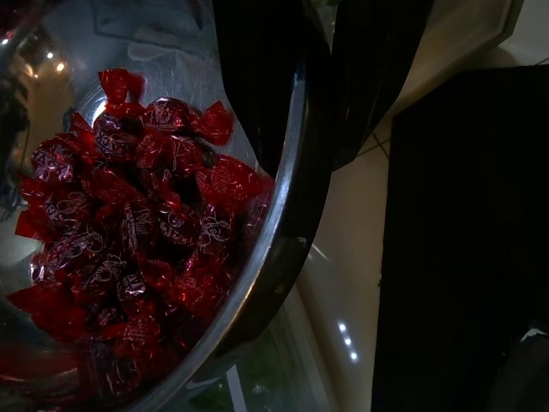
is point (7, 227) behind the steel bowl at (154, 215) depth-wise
Yes.
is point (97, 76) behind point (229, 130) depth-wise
Yes.
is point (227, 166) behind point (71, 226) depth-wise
No.
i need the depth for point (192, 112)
0.140m.
